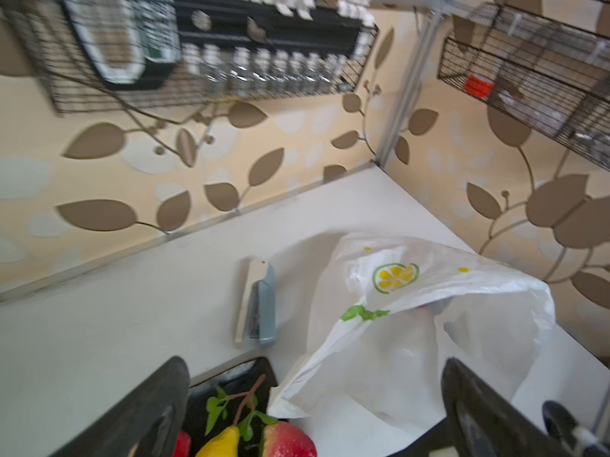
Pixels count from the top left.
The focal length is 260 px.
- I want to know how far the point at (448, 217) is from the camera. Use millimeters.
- 753 mm
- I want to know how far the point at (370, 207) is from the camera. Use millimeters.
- 700 mm
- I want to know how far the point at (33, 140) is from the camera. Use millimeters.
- 364 mm
